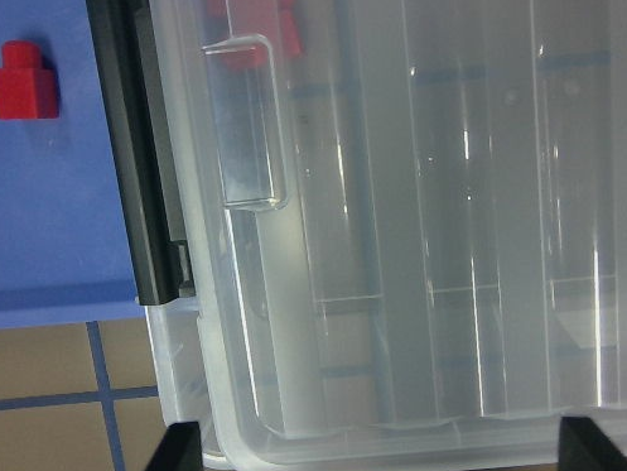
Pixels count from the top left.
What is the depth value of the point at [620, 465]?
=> It's roughly 117 mm from the lens.
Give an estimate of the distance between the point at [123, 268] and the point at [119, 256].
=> About 10 mm.
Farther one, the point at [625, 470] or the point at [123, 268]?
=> The point at [123, 268] is the farther one.
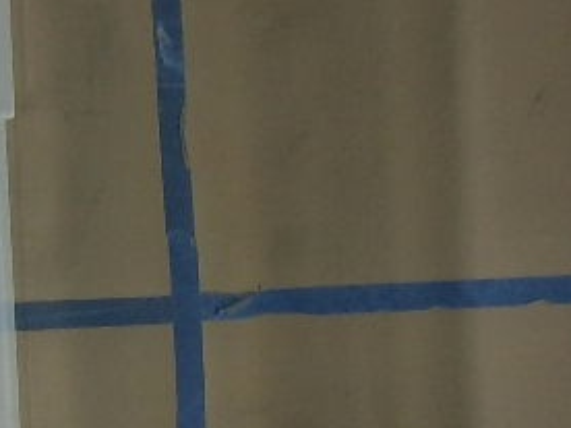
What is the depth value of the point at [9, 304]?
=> It's roughly 331 mm from the lens.
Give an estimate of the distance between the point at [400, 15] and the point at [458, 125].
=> About 42 mm.
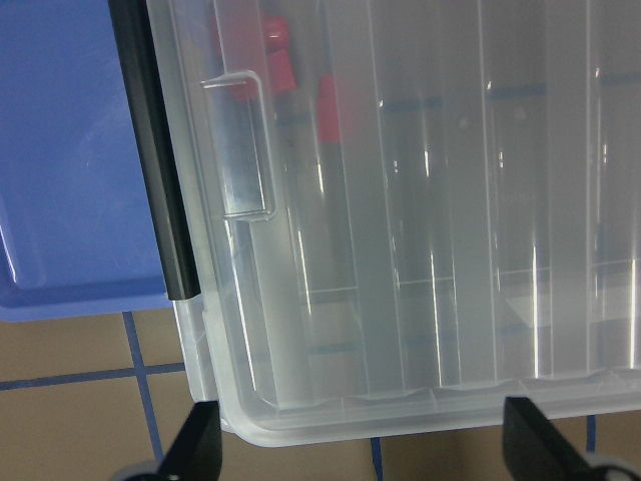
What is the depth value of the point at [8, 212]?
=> It's roughly 445 mm from the lens.
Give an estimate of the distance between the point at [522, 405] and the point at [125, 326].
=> About 428 mm.
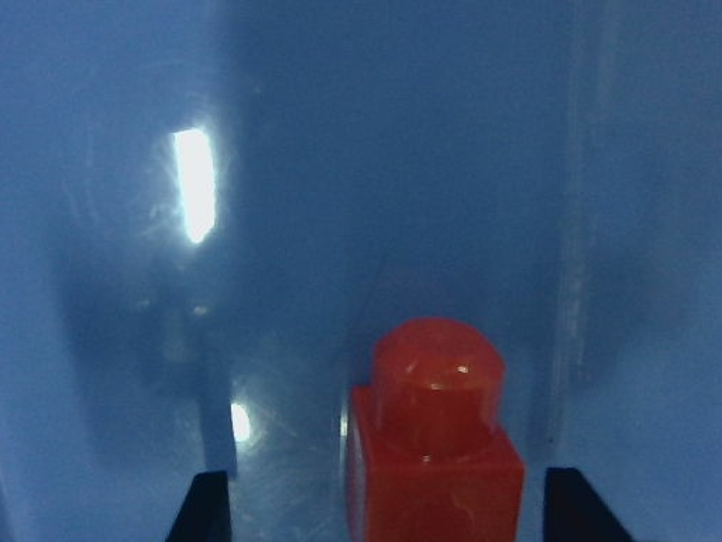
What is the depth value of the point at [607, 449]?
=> It's roughly 168 mm from the lens.
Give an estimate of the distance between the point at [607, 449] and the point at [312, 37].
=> About 123 mm.
